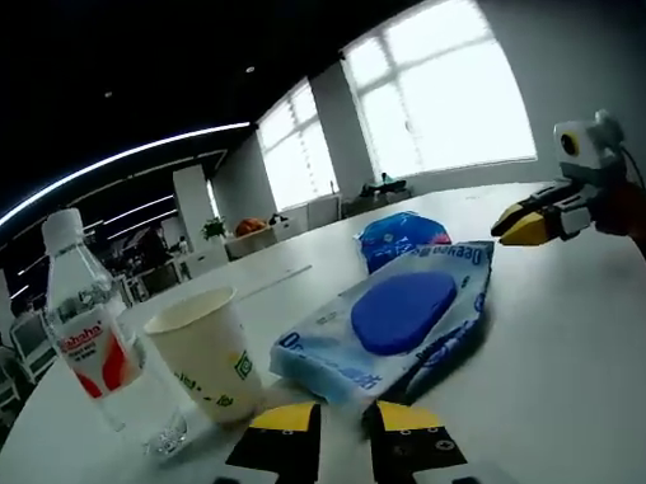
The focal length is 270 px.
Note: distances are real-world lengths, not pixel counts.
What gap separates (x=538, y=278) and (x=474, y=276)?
0.078 metres

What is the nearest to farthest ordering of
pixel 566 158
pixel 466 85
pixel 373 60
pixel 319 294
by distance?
1. pixel 566 158
2. pixel 319 294
3. pixel 466 85
4. pixel 373 60

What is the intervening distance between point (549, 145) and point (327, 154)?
116.27 inches

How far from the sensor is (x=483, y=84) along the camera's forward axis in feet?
5.908

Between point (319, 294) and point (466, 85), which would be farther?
point (466, 85)

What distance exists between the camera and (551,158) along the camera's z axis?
1.501 metres

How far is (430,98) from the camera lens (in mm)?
2322

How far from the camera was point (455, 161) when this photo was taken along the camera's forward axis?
2.367 meters

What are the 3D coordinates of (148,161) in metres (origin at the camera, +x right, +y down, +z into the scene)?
(-3.127, -1.508, 3.898)

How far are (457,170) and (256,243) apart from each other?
2.392 metres

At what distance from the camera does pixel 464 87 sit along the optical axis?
1.966 metres

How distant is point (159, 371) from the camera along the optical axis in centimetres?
28.5

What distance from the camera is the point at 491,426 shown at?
92 millimetres

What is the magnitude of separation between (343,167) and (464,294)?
354.6cm

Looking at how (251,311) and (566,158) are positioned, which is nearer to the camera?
(566,158)

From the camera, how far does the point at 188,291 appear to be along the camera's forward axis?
33.19 inches

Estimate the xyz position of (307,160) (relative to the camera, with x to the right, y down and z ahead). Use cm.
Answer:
(-28.0, -134.2, 429.3)

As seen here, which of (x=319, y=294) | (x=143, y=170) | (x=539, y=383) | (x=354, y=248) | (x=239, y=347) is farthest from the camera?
(x=143, y=170)

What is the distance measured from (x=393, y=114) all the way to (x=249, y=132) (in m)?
3.306

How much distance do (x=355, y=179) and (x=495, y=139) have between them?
1.913 meters

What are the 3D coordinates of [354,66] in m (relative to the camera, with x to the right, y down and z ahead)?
(0.321, -2.278, 2.909)

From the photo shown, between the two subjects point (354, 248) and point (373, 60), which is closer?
point (354, 248)

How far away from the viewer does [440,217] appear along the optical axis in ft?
2.277
